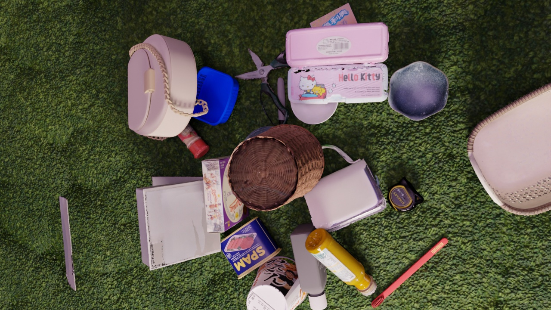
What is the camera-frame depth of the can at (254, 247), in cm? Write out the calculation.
Edges: (228, 261), (269, 233)
True size parallel to the image plane ≈ 11.1 cm
Size in the image = √((269 - 228)² + (261 - 233)²) = 50 px
Focal length ≈ 390 px
Distance from the camera = focal length · true size / size in the image = 390 · 11.1 / 50 = 86.6 cm
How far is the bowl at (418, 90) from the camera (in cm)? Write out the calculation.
Edges: (388, 92), (448, 92)
True size parallel to the image plane ≈ 11.6 cm
Size in the image = 448 - 388 = 60 px
Distance from the camera = focal length · true size / size in the image = 390 · 11.6 / 60 = 75.4 cm
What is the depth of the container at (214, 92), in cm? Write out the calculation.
Edges: (213, 69), (214, 125)
True size parallel to the image plane ≈ 12.7 cm
Size in the image = √((214 - 213)² + (125 - 69)²) = 56 px
Distance from the camera = focal length · true size / size in the image = 390 · 12.7 / 56 = 88.4 cm
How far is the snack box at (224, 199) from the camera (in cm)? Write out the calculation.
Edges: (217, 157), (224, 231)
True size parallel to the image plane ≈ 15.9 cm
Size in the image = √((224 - 217)² + (231 - 157)²) = 74 px
Distance from the camera = focal length · true size / size in the image = 390 · 15.9 / 74 = 83.8 cm
